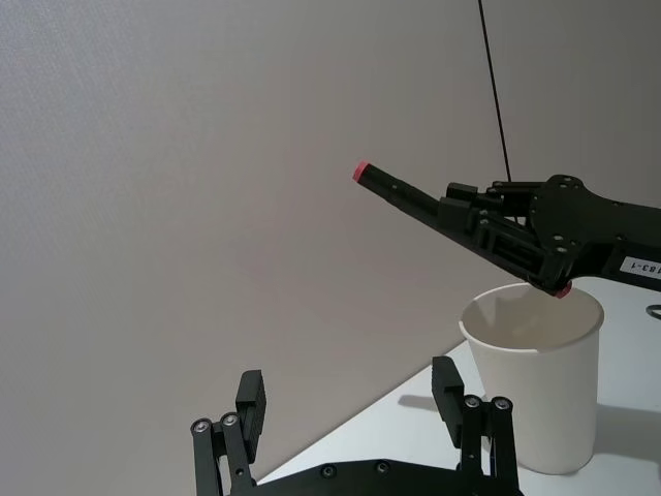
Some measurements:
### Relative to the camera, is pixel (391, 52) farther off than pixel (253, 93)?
Yes

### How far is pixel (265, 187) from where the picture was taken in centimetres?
About 32.5cm

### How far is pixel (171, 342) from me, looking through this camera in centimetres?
About 30.4cm

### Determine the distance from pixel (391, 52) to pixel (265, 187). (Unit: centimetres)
About 17.2cm

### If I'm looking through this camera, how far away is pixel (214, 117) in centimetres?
About 30.0cm

